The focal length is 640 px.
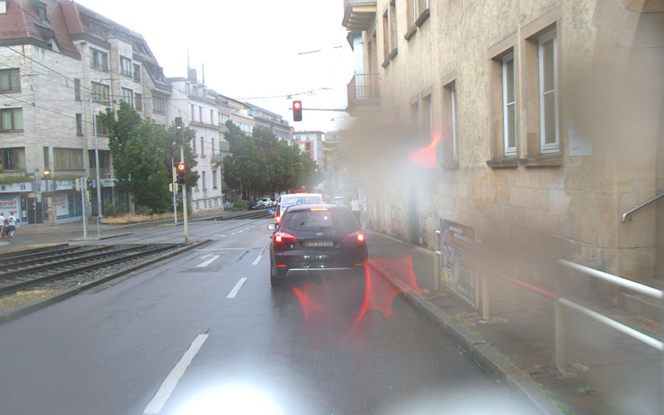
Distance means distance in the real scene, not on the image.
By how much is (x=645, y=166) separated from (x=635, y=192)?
1.00 feet

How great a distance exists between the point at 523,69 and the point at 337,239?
400cm

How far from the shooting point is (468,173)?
13.7 metres

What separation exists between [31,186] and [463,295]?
5187 cm

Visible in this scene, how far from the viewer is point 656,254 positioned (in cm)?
757

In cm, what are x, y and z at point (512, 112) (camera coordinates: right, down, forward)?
(323, -162, 1161)

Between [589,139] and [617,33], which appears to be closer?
[617,33]

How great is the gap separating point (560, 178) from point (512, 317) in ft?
8.58

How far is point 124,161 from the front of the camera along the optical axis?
194 ft

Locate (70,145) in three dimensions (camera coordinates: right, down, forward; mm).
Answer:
(-24018, -5452, 58700)

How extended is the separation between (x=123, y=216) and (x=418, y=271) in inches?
2020

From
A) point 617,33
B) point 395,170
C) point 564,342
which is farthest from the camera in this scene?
point 395,170

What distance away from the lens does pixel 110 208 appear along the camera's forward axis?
194 feet

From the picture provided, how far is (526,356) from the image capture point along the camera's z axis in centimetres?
579

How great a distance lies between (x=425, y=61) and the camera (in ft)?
58.0

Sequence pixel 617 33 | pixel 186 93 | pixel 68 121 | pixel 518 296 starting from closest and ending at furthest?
pixel 617 33, pixel 518 296, pixel 68 121, pixel 186 93

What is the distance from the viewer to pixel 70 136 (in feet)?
193

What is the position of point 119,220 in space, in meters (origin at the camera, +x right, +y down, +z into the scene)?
(-19.03, 1.13, 57.22)

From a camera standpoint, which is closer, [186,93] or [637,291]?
[637,291]

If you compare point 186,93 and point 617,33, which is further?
point 186,93

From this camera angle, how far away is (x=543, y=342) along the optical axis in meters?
6.14

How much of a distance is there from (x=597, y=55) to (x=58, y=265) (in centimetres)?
1624

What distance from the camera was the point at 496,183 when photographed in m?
11.8
